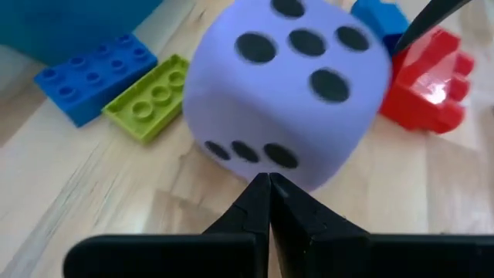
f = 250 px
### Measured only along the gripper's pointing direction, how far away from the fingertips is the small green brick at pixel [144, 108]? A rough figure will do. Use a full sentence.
Projected onto the approach axis, the distance from the fingertips to the small green brick at pixel [144, 108] comes to 6 centimetres.

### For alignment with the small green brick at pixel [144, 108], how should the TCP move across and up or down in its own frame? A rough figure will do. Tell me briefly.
Go 8 centimetres left and 2 centimetres up.

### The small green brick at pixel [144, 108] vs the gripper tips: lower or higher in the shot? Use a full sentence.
In the shot, the small green brick at pixel [144, 108] appears higher than the gripper tips.

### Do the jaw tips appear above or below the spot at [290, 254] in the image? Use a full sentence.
In the image, the jaw tips are above the spot at [290, 254].

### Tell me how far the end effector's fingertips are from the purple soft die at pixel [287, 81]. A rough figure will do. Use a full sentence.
The distance from the fingertips to the purple soft die at pixel [287, 81] is 4 centimetres.

